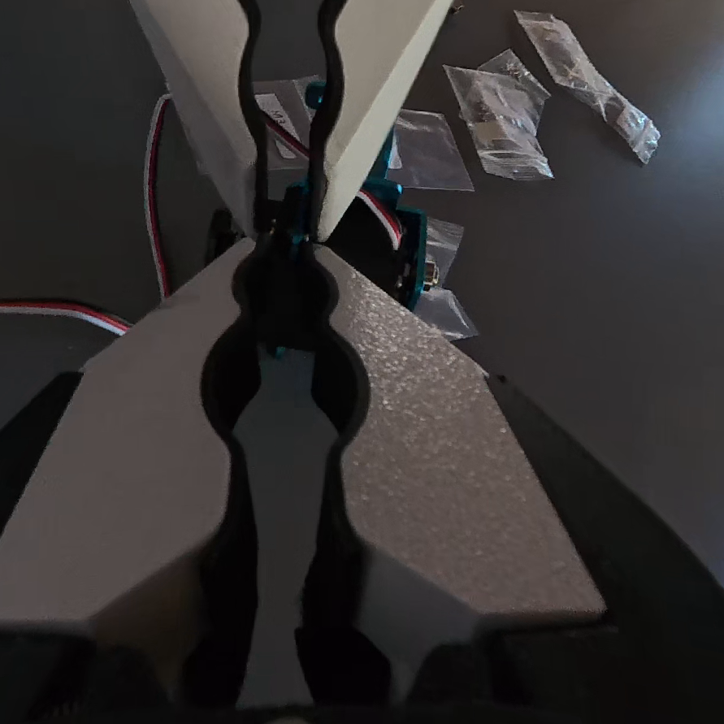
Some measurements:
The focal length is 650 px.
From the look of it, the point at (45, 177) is 182 millimetres from the camera.
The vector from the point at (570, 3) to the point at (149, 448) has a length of 424 millimetres.
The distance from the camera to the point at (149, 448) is 82 millimetres.
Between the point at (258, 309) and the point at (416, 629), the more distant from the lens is the point at (258, 309).
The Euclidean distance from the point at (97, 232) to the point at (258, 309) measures 83 millimetres.
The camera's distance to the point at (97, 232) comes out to 184 millimetres.
